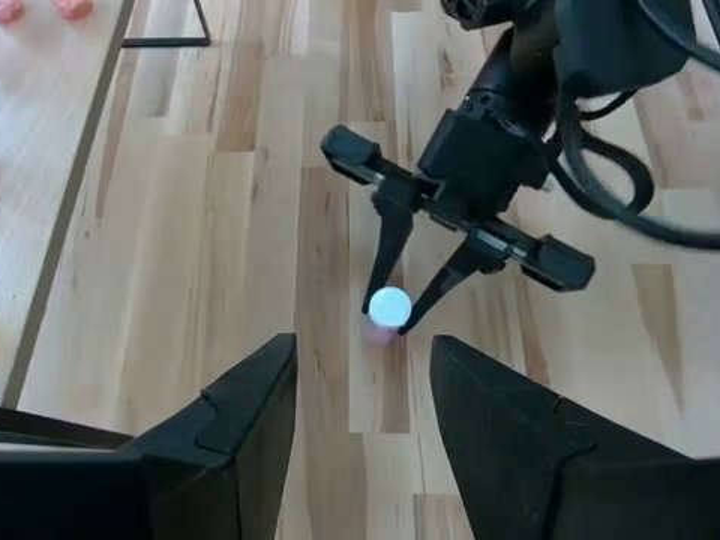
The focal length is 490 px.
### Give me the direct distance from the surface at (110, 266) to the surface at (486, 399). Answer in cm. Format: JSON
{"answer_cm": 39.7}

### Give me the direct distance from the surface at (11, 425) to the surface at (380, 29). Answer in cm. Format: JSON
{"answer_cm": 46.7}

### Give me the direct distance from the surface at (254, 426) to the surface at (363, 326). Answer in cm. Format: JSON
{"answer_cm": 31.8}

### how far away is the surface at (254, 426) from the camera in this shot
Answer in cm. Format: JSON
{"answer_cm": 6.4}

